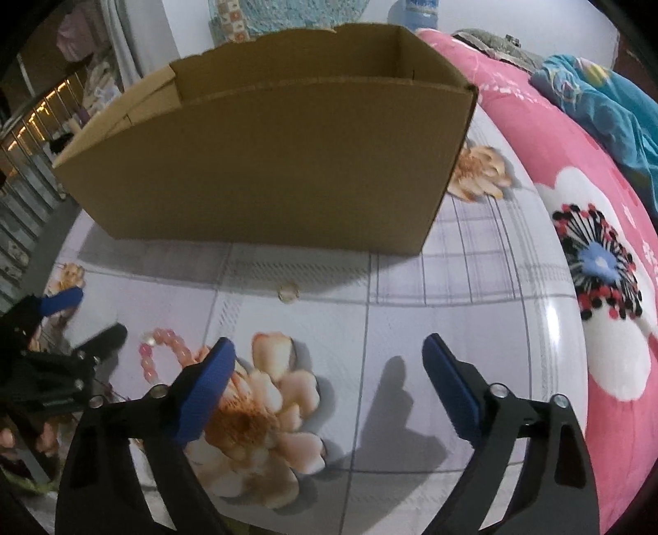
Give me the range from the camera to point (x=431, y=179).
94 mm
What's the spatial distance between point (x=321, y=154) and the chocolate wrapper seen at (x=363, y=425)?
I don't see any chocolate wrapper in this image.
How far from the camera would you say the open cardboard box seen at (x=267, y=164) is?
98 mm
